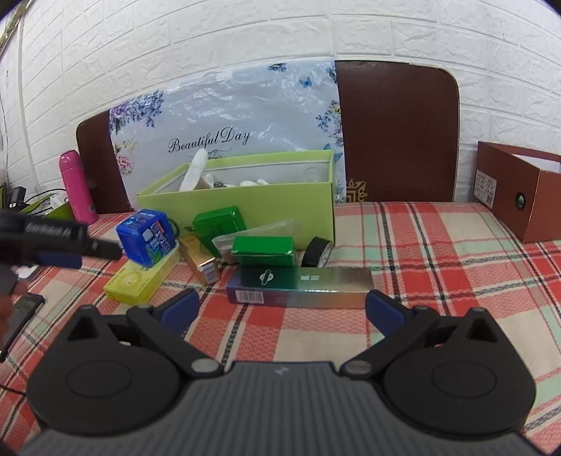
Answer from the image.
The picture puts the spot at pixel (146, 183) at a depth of 519 millimeters.
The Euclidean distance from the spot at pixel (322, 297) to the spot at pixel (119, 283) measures 246 millimeters.
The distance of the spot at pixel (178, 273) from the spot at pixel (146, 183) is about 304 millimeters.
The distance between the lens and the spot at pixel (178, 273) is 318 millimeters.
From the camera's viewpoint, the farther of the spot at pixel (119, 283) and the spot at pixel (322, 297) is the spot at pixel (119, 283).
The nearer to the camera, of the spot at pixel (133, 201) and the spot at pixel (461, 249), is the spot at pixel (461, 249).
